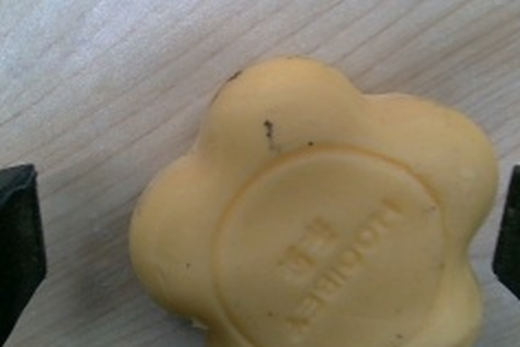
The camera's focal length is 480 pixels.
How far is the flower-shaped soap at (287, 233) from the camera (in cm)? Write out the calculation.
True size ≈ 6.0 cm
Edge pixels: (150, 186), (480, 300)
Size in the image = √((480 − 150)² + (300 − 186)²) = 349 px
Distance = focal length × true size ÷ size in the image = 480 × 6.0 ÷ 349 = 8.3 cm
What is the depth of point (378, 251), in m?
0.076
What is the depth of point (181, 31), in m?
0.103
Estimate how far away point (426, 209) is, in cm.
7.5
